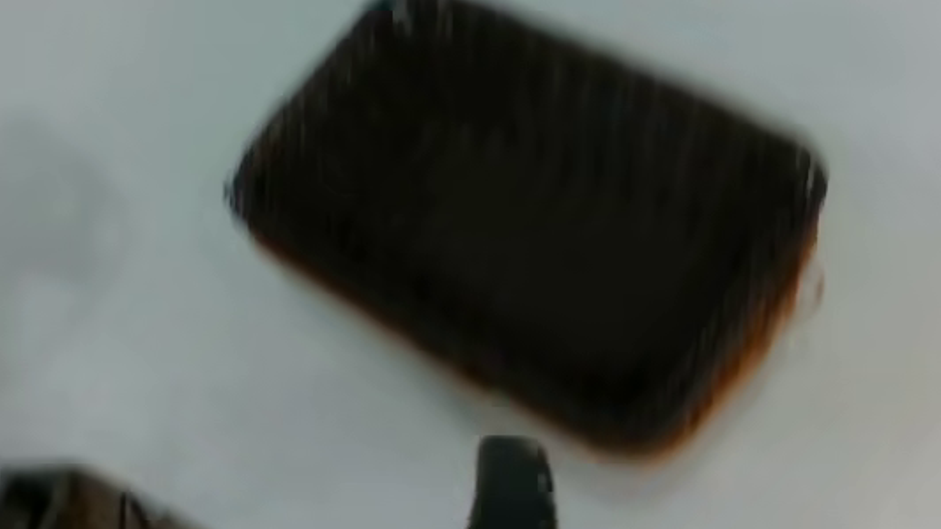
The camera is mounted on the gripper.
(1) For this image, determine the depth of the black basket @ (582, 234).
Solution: 68 cm
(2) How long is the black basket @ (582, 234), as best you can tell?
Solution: 31 cm
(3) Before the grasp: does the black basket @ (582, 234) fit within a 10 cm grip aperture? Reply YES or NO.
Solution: NO
